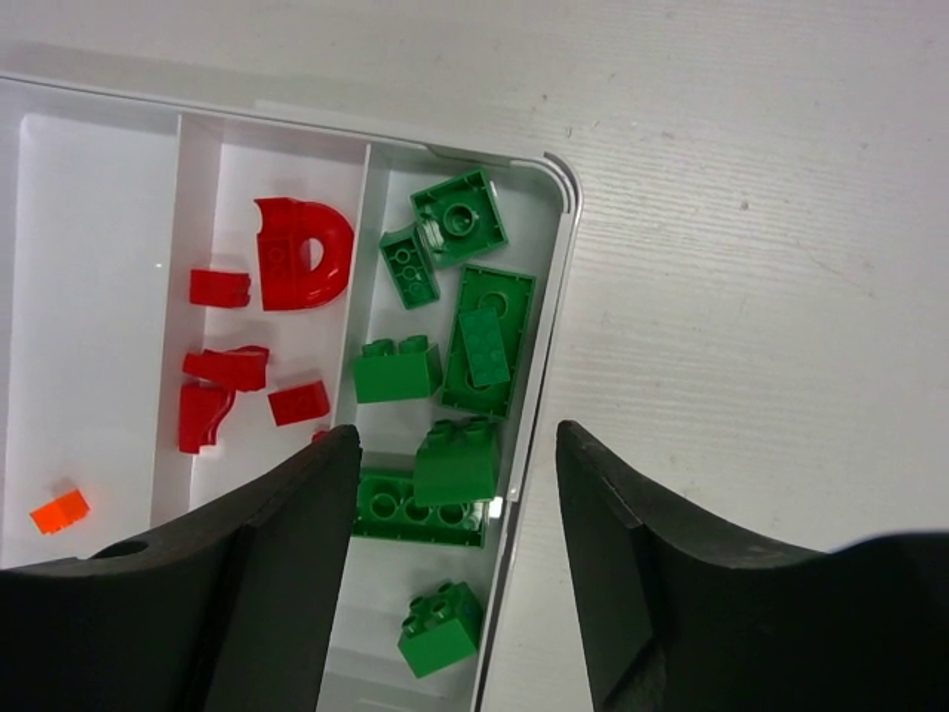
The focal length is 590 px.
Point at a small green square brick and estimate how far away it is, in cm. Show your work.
Position in the image: (479, 325)
Opposite edges: (476, 311), (492, 383)
Size in the image = √((492 - 476)² + (383 - 311)²) = 74 px
Physical size ≈ 3.1 cm
Depth = focal length · physical size / size in the image = 590 · 3.1 / 74 = 24.7 cm
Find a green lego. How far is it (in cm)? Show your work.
Position in the image: (439, 637)
Opposite edges: (425, 597), (457, 660)
Size in the image = √((457 - 425)² + (660 - 597)²) = 71 px
Physical size ≈ 3.4 cm
Depth = focal length · physical size / size in the image = 590 · 3.4 / 71 = 28.3 cm
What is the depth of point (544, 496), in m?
0.284
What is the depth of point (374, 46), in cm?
26.2
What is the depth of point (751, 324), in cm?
26.6
